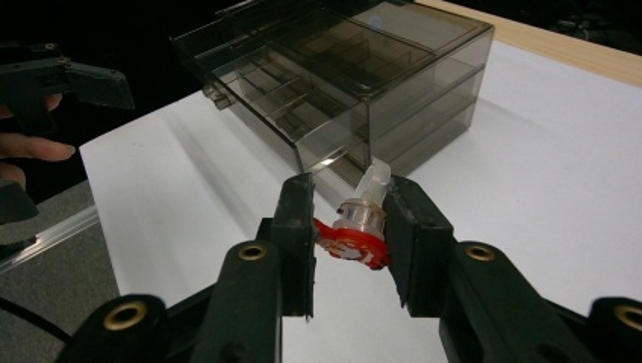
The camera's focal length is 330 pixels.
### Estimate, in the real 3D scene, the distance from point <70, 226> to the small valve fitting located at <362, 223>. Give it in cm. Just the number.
147.6

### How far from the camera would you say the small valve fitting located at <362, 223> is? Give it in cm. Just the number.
8.7

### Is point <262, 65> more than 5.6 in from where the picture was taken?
yes

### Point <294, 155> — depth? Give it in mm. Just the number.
198

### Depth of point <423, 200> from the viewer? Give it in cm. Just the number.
8.4

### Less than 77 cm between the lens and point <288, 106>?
yes

